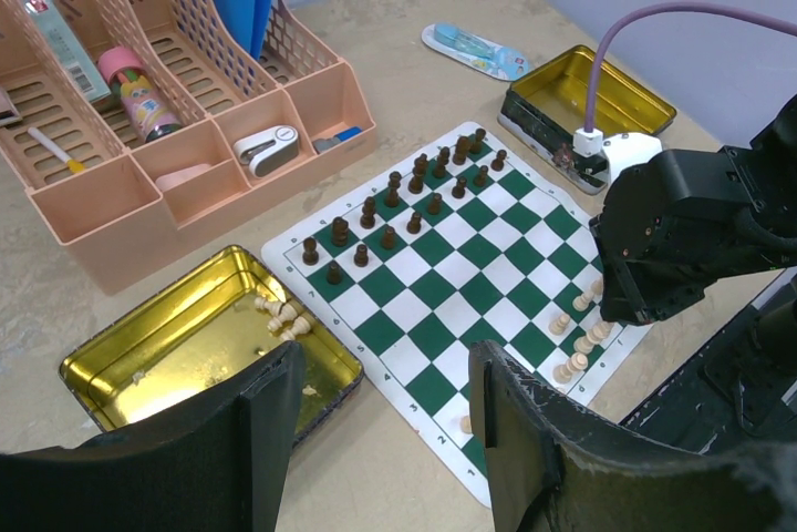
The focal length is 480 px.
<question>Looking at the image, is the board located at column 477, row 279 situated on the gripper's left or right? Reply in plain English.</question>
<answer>I'd say right.</answer>
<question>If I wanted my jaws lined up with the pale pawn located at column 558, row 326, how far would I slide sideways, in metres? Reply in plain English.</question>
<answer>Maybe 0.151 m to the right.</answer>
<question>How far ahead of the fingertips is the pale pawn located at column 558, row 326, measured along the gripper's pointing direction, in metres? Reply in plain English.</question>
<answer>Roughly 0.203 m.</answer>
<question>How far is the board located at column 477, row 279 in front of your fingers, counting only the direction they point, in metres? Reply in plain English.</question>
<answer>0.253 m or so.</answer>
